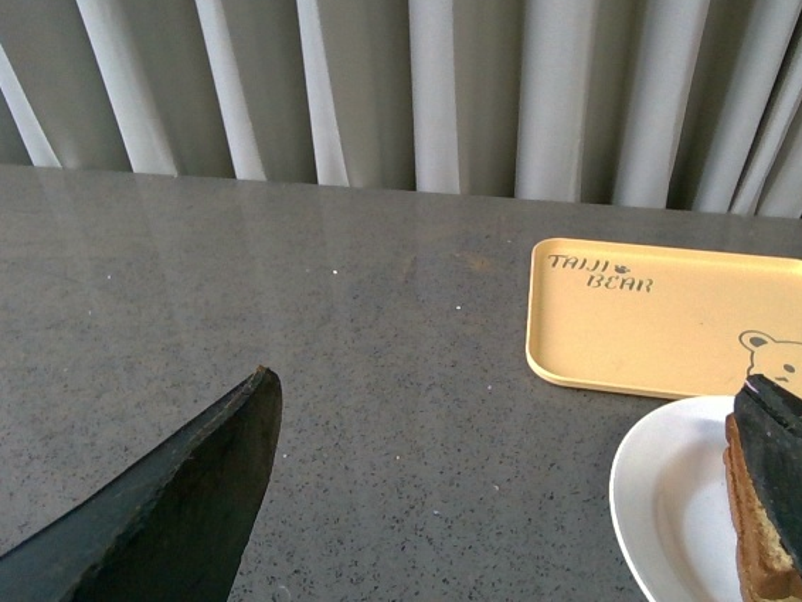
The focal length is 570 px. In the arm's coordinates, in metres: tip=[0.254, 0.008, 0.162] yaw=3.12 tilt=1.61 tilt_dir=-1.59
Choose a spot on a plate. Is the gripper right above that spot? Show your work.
Plate: at (669, 487)
Going straight down, the gripper lands: below the image
Error right in the image ≈ 0.134 m
Error up in the image ≈ 0.170 m
Image right, in the arm's axes = (cos(yaw), sin(yaw)) = (cos(3.12), sin(3.12)) = (-1.000, 0.022)
Image up, in the arm's axes = (-sin(yaw), cos(yaw)) = (-0.022, -1.000)
Move = error right × image right + error up × image up = 0.134 × (-1.000, 0.022) + 0.170 × (-0.022, -1.000) = (-0.138, -0.167) m
Goal = tip + move = (0.254, 0.008) + (-0.138, -0.167) = (0.116, -0.159) m
Distance to move = √((-0.138)² + (-0.167)²) = 0.217 m
Lined up (within 0.02 m)? 0.217 ≥ 0.02, so no
